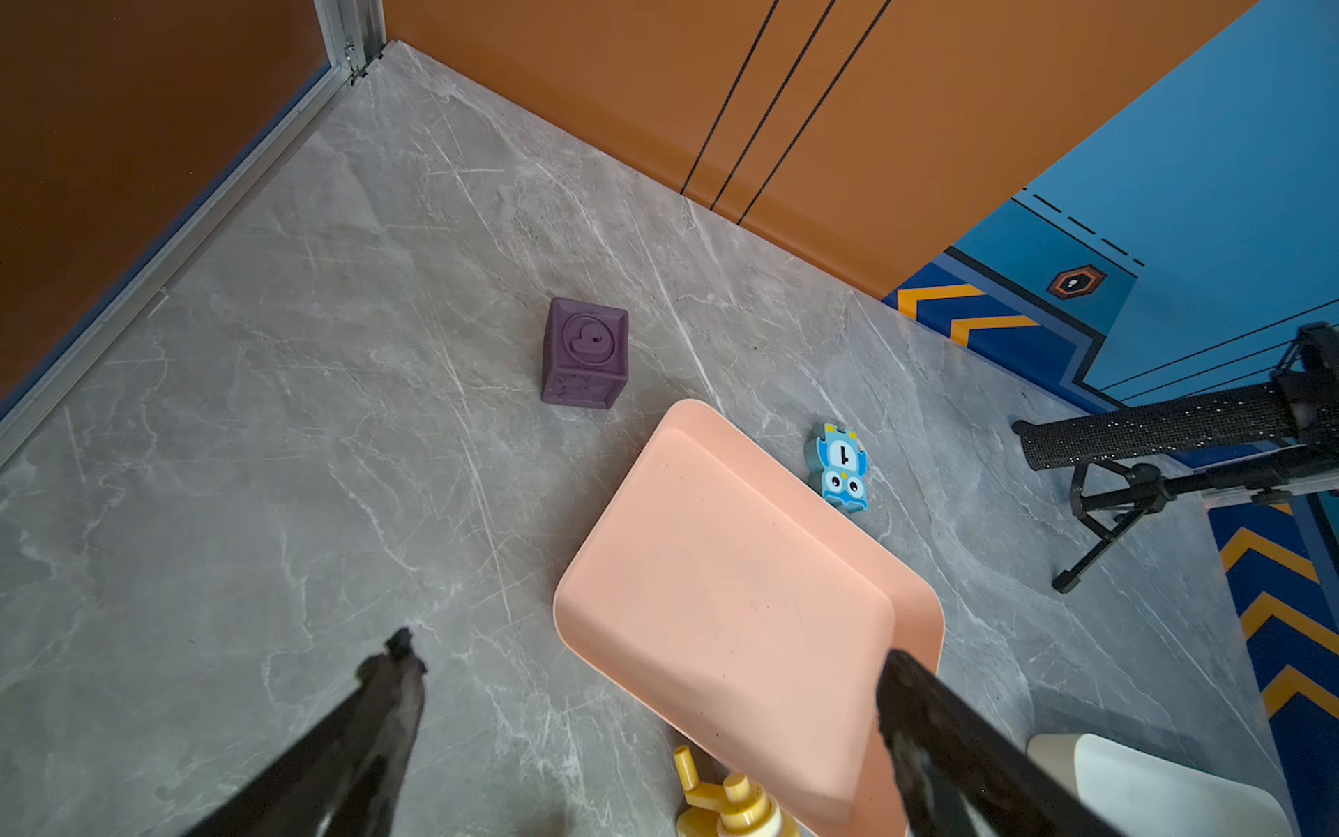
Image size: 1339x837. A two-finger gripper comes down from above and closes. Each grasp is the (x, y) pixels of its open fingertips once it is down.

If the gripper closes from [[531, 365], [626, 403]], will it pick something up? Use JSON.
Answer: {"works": true}

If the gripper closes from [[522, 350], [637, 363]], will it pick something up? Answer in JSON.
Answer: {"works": true}

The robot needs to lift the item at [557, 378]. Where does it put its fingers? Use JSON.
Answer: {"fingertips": [[530, 331], [632, 389]]}

